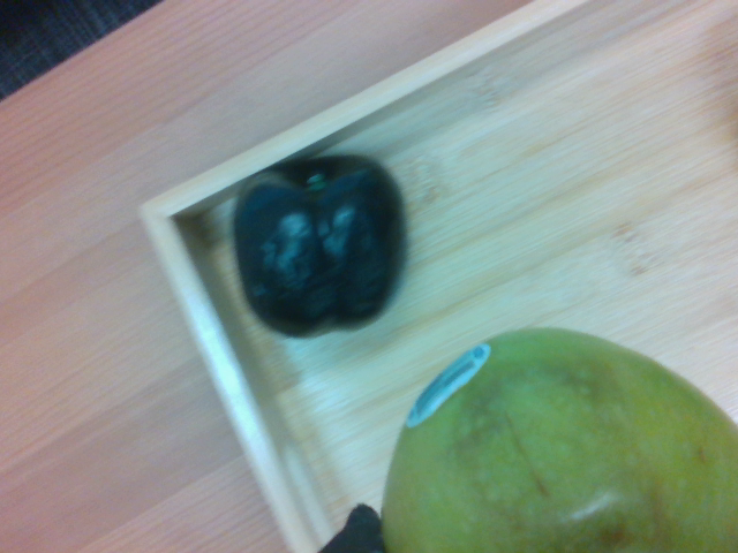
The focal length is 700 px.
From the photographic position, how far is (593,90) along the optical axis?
8.84 inches

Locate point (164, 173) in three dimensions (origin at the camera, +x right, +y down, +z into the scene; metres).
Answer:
(-0.072, -0.037, 0.246)

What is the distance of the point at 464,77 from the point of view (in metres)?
0.224

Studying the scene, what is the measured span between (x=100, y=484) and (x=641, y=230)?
207mm

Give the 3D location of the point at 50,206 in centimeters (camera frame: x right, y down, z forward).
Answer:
(-11.3, -2.5, 25.0)

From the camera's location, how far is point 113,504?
0.837ft

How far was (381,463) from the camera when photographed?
24.0cm

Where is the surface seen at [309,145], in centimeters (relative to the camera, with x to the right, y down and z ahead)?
(-1.8, -4.2, 21.8)

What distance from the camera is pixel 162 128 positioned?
0.805ft

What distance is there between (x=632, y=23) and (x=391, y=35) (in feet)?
0.252

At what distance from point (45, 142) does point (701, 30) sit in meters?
0.222

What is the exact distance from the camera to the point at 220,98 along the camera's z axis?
243 millimetres

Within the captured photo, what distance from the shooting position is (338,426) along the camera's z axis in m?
0.240

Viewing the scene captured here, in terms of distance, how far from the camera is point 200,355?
250 millimetres

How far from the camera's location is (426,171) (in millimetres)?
230

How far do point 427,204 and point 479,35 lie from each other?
54 mm

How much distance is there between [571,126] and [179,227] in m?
0.131
